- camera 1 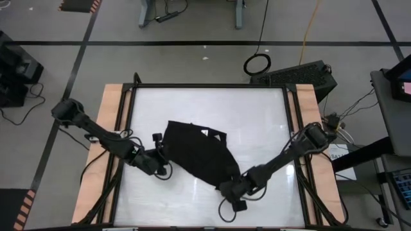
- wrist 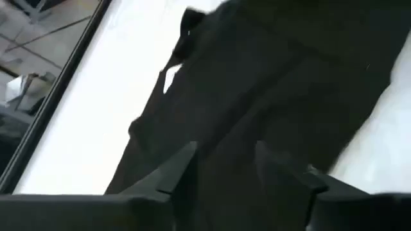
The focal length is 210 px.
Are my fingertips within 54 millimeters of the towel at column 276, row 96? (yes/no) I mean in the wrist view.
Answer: No
